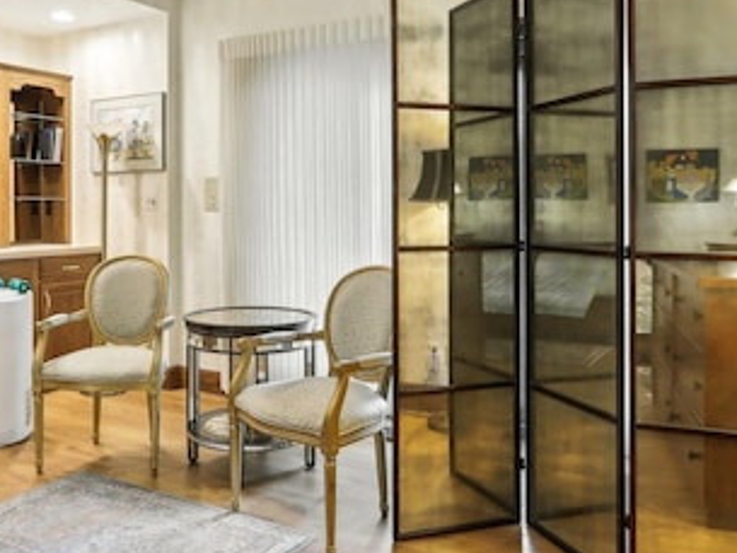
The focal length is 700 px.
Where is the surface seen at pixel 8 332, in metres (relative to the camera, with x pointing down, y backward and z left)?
(0.29, -3.56, 1.90)

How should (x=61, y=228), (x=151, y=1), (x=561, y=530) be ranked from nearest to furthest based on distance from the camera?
(x=561, y=530), (x=151, y=1), (x=61, y=228)

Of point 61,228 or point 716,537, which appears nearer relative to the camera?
point 716,537

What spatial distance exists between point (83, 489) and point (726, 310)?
263cm

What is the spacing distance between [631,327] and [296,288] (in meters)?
2.29

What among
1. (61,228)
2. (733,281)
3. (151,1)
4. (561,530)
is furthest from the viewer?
(61,228)

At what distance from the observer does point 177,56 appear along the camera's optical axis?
4492mm

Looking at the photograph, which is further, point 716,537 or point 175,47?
point 175,47

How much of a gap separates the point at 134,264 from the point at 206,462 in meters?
1.12

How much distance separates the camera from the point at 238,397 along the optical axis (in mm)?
2923

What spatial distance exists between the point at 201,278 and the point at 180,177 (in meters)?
0.70

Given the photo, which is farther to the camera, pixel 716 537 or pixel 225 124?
pixel 225 124

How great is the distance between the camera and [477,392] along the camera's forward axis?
2827 millimetres

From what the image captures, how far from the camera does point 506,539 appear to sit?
2819 mm

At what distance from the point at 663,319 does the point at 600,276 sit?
0.24 meters

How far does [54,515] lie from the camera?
2802 mm

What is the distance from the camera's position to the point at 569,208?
2.60 m

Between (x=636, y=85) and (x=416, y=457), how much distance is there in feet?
5.09

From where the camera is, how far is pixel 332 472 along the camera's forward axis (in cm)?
258

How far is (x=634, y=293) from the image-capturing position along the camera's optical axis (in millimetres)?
2380

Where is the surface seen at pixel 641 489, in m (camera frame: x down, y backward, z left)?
(0.68, -2.43, -0.88)

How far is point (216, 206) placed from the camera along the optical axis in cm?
447

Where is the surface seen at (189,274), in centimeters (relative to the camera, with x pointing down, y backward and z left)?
(-3, -462, 122)
